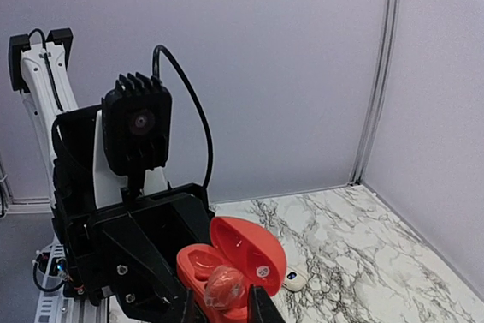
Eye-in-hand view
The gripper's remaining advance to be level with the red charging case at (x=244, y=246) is three centimetres.
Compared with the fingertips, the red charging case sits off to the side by one centimetre to the right.
